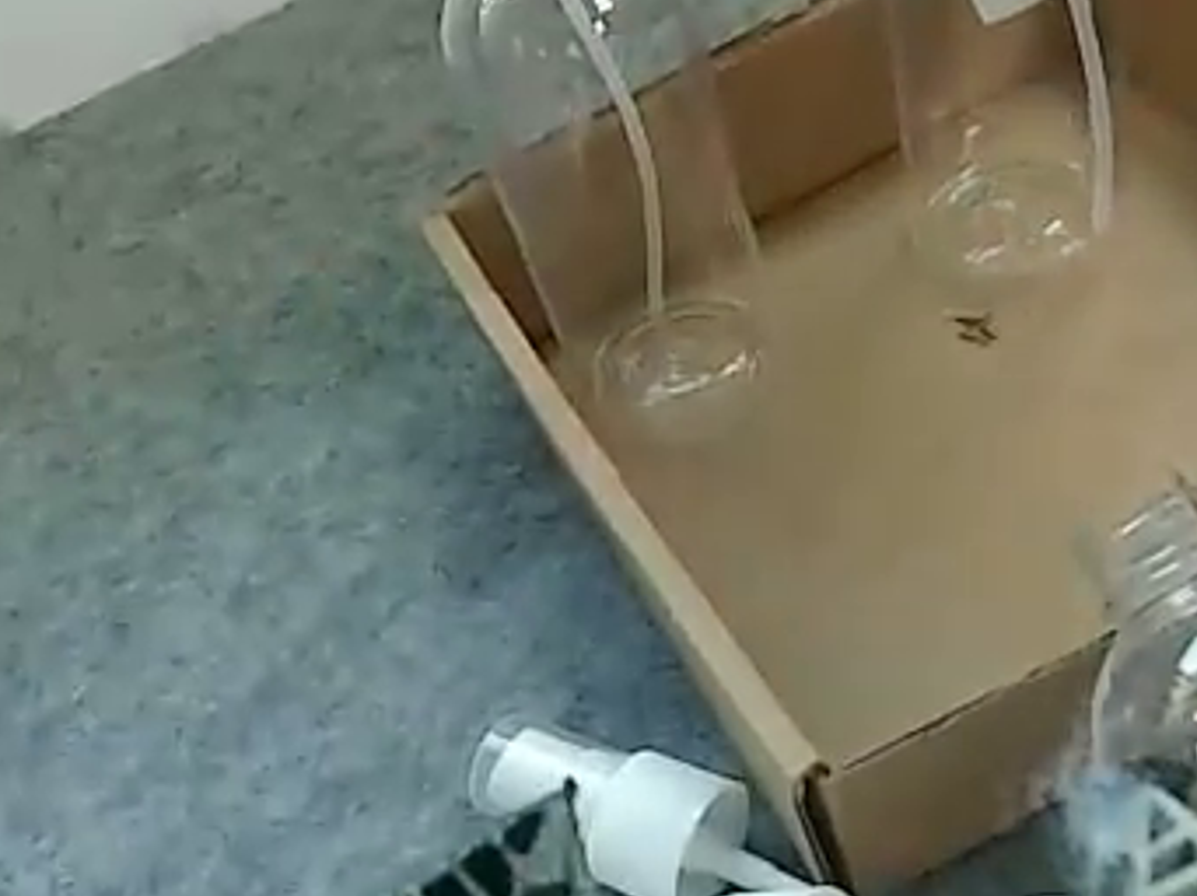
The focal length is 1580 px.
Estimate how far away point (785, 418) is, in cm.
30.2
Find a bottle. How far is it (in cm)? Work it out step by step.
Position in the image: (568, 26)
Edges: (485, 125), (701, 44)
Size in the image = √((701 − 485)² + (125 − 44)²) = 231 px
Actual size ≈ 3.8 cm
Distance = focal length × actual size / size in the image = 1580 × 3.8 / 231 = 26.0 cm
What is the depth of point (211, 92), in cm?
43.0
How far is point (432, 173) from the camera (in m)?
0.381
